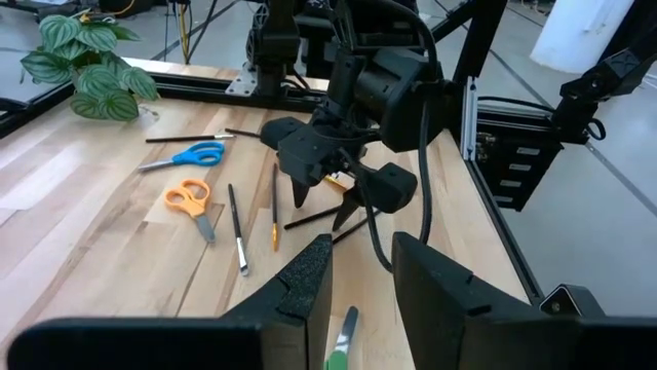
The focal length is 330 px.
1. The orange scissors at (192, 205) sideways from the fingers: how far? Round it.
Left: 7 inches.
